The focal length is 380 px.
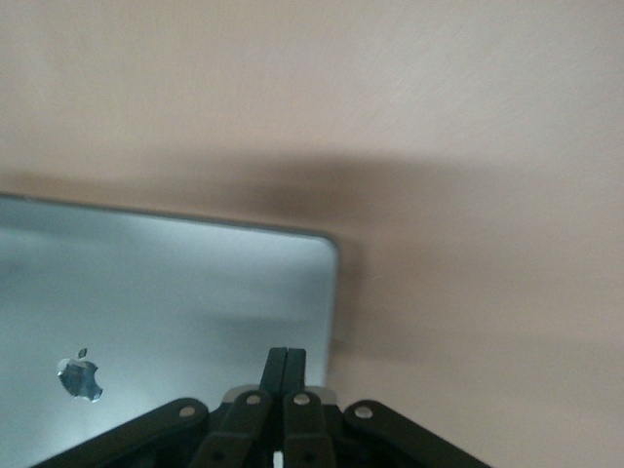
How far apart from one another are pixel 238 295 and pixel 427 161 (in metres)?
0.118

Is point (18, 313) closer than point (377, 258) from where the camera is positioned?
No

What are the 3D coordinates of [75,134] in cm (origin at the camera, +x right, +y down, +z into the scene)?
(-13.1, -5.6, 20.5)

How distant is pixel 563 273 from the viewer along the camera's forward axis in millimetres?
180

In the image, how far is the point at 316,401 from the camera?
0.383ft

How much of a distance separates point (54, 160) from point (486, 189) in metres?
0.231

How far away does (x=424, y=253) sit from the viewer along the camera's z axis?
7.44 inches

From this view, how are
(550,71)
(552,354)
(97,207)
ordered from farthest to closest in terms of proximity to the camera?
(97,207) > (552,354) > (550,71)

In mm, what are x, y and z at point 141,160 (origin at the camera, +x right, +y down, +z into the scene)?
(-93, -40, 202)

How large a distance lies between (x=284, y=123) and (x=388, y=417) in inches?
5.38

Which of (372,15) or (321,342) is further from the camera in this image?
(321,342)

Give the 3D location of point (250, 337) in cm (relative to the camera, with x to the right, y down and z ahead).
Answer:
(-3.5, 5.6, 20.8)

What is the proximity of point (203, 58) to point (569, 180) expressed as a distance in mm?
181

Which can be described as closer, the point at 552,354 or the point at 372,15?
the point at 372,15

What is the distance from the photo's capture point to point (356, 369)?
0.212 m

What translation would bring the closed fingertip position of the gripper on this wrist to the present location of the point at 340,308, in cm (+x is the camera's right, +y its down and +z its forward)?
(2.5, -2.0, 4.0)

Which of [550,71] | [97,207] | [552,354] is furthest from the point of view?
[97,207]

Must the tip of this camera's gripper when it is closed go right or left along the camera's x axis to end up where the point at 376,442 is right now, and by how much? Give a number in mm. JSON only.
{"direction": "right", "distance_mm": 27}

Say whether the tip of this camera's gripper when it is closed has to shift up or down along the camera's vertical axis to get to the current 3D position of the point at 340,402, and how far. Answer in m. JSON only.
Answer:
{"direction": "down", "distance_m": 0.037}

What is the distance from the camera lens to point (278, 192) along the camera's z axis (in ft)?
0.635

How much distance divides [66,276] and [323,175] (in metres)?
0.161

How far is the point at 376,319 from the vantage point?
0.202 meters

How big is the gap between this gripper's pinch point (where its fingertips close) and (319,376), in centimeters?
5.0

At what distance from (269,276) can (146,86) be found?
0.116 m

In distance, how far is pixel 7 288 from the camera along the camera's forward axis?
22.8 centimetres

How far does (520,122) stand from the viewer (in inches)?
6.57

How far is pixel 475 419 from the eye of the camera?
20.8cm
